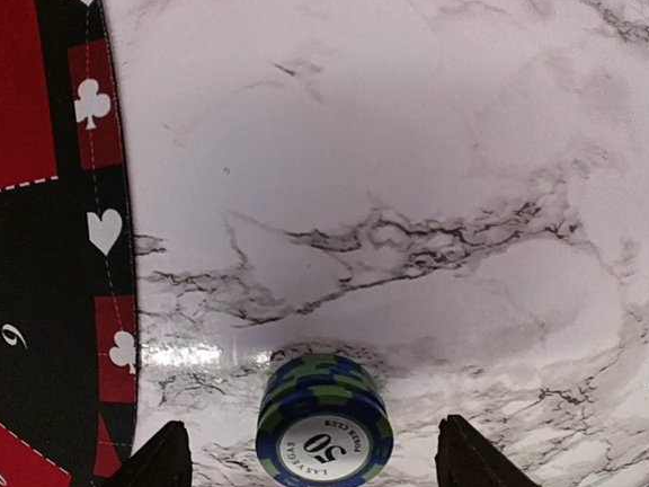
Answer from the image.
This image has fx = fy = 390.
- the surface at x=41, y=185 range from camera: 4.2 in.
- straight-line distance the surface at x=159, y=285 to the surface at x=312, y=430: 2.6 in.
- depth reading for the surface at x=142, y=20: 3.9 in.
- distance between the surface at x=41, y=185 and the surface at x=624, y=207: 8.3 in.
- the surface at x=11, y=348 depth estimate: 4.6 in.
